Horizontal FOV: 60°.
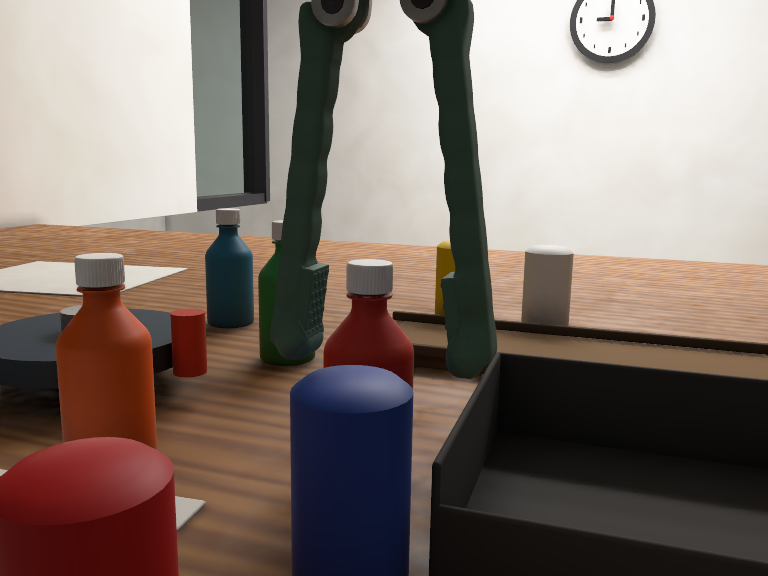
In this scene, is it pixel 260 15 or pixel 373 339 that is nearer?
pixel 373 339

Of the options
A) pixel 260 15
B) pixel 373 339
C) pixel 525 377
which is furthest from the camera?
pixel 260 15

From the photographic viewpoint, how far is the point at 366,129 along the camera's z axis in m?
4.008

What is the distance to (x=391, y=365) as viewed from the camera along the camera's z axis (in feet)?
1.190

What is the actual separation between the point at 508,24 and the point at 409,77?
61.7 centimetres

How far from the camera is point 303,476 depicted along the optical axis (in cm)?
27.1

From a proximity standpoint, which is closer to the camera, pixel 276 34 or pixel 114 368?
pixel 114 368

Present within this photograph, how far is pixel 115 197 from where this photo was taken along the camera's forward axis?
208.2 cm

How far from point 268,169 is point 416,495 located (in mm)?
2920

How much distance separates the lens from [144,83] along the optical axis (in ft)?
7.127

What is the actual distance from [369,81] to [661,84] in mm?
1608

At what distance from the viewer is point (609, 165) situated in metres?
3.623

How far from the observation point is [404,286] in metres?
1.003

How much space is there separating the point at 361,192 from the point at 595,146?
137.6 cm

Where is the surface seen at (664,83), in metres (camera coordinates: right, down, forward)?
(1.456, -1.061, 3.471)

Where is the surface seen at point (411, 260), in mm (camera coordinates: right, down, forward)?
(52, -52, 1262)

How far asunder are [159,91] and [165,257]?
1.217 metres

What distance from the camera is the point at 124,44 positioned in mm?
2070

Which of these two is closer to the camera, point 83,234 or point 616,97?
point 83,234

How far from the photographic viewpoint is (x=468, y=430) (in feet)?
1.140

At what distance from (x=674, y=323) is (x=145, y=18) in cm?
197.6

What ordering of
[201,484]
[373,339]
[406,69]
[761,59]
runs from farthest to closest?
[406,69]
[761,59]
[201,484]
[373,339]

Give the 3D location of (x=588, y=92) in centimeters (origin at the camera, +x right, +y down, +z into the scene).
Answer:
(109.8, -105.0, 359.2)
